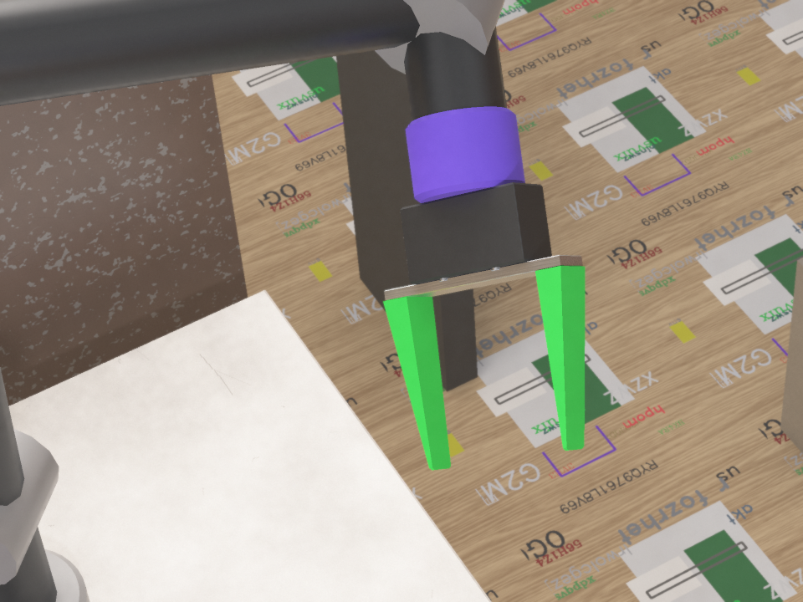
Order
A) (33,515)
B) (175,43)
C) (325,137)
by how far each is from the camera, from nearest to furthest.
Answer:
(175,43), (33,515), (325,137)

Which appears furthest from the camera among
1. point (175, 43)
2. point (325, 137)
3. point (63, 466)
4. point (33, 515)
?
point (325, 137)

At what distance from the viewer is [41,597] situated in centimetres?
147.8

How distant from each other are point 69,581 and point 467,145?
0.450 meters

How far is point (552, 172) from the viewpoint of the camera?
301.4 cm

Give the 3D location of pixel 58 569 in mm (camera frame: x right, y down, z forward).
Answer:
(-221, 173, 1519)

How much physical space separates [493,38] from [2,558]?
0.432m

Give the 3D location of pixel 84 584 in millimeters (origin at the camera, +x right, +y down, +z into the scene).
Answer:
(-204, 182, 1515)

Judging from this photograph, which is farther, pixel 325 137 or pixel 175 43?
pixel 325 137

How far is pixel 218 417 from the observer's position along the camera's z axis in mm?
1640

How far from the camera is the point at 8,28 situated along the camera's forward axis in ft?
3.789

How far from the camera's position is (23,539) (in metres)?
1.405

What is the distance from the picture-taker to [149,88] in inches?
63.81

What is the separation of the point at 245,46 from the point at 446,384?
1582 mm

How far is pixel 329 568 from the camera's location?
1.550 meters

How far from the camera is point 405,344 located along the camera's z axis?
4.206 feet

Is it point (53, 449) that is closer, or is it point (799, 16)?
point (53, 449)

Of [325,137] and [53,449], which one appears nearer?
[53,449]

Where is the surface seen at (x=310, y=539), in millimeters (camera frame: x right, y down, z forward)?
(-60, 159, 1566)

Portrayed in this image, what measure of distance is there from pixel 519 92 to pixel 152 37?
6.417ft

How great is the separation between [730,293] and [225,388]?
131.6 centimetres

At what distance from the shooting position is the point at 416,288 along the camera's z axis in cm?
127.8

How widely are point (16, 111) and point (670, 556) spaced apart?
1.247 m
